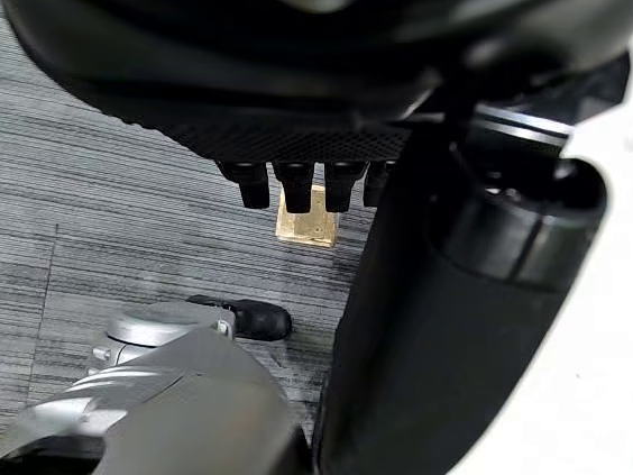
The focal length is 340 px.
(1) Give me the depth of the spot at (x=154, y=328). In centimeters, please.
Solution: 31.3 cm
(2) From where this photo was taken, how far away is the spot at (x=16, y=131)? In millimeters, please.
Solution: 620 mm
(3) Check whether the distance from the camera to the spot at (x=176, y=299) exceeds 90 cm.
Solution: no
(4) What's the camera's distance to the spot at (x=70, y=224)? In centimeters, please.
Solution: 61.5 cm
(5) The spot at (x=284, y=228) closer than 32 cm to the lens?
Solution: no
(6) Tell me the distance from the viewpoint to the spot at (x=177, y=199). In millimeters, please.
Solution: 644 mm
